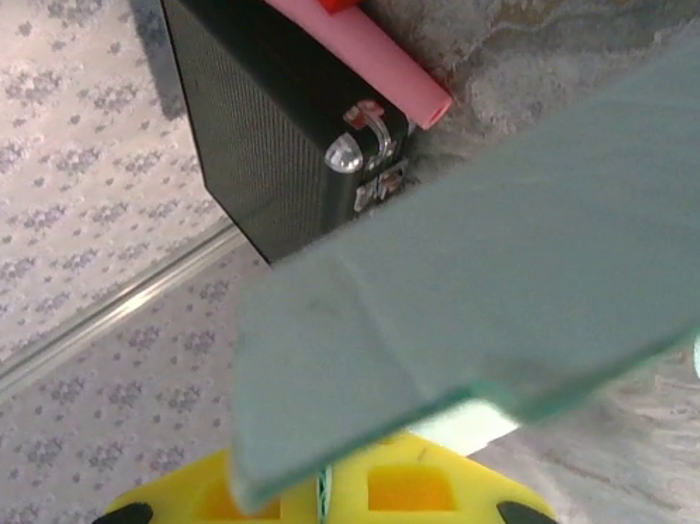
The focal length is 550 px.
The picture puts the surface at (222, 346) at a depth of 84.5 centimeters.
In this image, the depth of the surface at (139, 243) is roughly 78.5 centimeters.
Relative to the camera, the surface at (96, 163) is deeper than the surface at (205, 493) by 53.3 centimeters.
